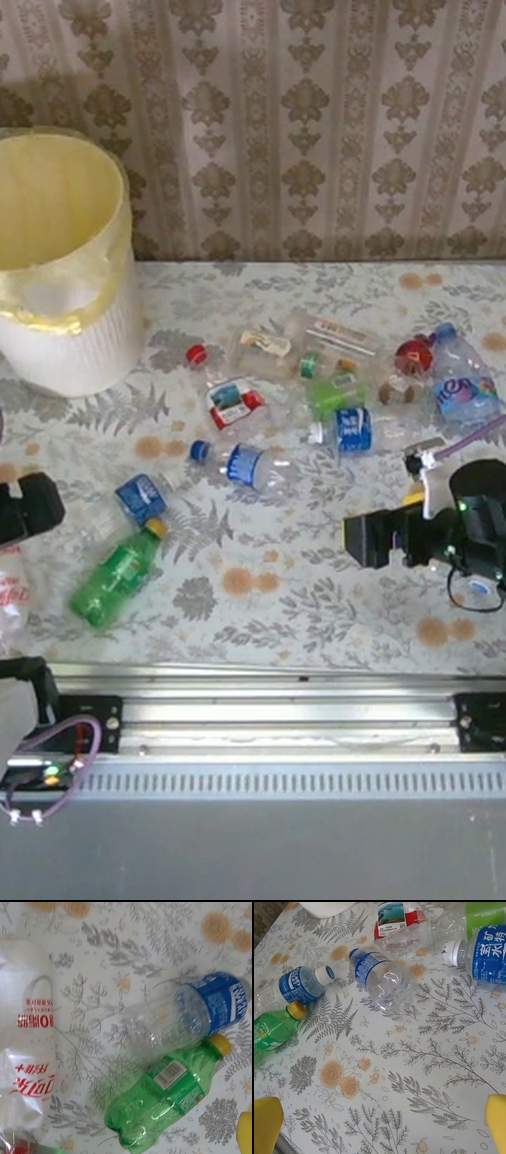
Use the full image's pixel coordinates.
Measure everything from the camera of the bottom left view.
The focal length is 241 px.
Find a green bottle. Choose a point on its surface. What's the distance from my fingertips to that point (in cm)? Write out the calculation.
Where the fingertips would meet: at (114, 1126), depth ≈ 9.4 cm
Green bottle: at (166, 1094), depth ≈ 23.8 cm
Ahead = object depth − fingertip depth = 23.8 − 9.4 = 14.4 cm
Right of the fingertips ≈ 5.4 cm
Down from the fingertips ≈ 2.1 cm
Straight-line distance = √(ahead² + right² + down²) = √(14.4² + 5.4² + 2.1²) = 15.5 cm
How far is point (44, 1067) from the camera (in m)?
0.239
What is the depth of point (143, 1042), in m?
0.250
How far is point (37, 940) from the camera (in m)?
0.269
